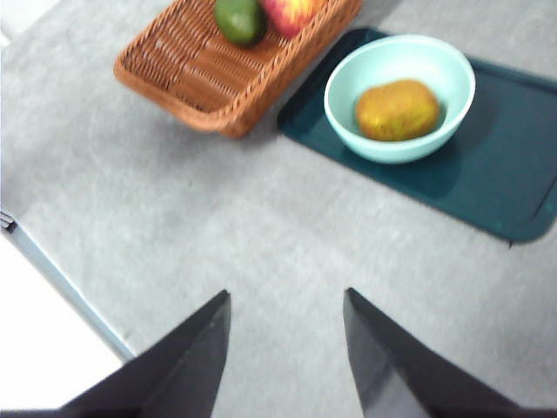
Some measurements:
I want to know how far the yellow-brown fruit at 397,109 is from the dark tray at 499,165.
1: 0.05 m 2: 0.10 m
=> 2
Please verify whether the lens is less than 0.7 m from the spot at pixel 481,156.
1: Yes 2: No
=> 1
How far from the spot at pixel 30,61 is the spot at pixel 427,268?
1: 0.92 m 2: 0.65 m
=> 2
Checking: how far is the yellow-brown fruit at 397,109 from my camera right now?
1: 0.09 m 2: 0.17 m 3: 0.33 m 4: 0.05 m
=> 3
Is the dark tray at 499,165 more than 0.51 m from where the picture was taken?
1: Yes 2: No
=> 2
